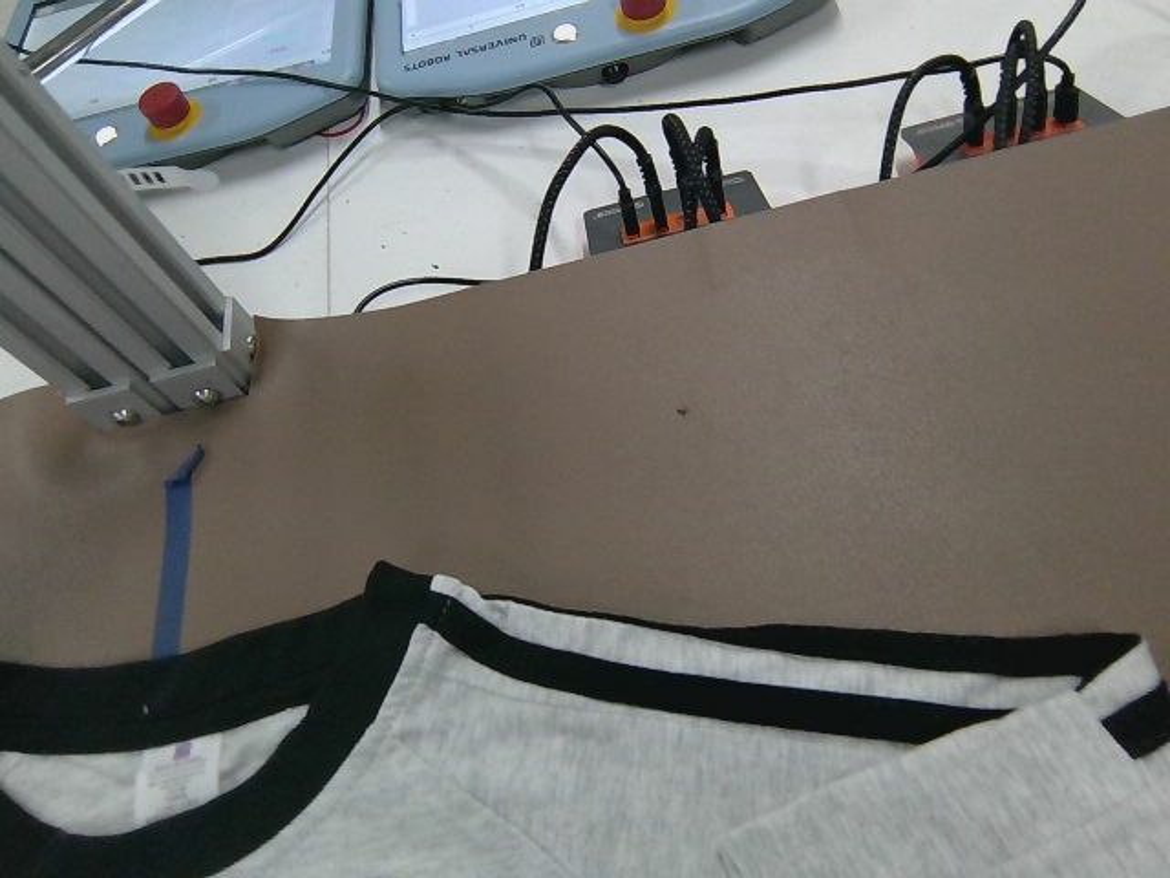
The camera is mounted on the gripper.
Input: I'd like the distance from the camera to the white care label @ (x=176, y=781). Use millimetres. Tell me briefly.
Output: Measured from the camera, the white care label @ (x=176, y=781) is 256 mm away.
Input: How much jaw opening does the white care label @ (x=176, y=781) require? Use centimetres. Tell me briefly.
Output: The breadth of the white care label @ (x=176, y=781) is about 2.7 cm.
